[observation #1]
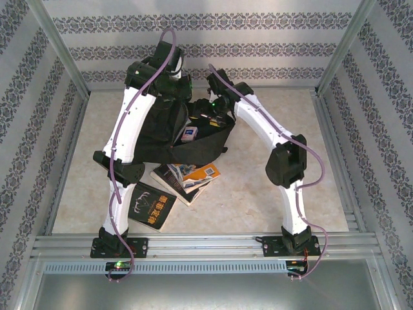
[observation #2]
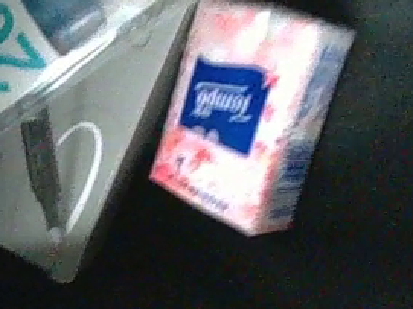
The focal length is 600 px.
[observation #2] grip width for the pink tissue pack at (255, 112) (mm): 55
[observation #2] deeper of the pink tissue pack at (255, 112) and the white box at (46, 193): white box
